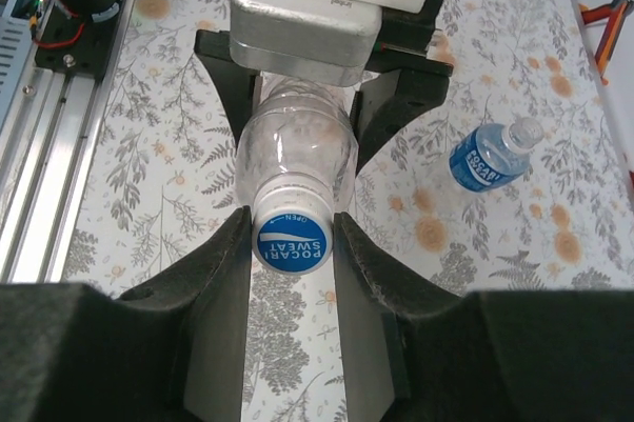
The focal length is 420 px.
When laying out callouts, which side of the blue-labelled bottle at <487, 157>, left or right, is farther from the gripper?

Right

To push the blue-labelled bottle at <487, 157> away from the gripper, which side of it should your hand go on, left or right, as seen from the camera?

Left

